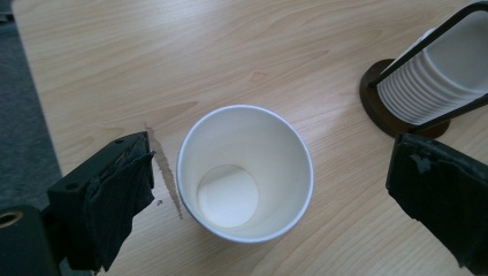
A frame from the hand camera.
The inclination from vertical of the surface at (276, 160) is 3 degrees.
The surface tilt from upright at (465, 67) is 5 degrees.
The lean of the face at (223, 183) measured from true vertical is 84 degrees.
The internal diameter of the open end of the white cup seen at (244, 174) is 70 millimetres.
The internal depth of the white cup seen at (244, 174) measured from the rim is 88 millimetres.
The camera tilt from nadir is 25 degrees.
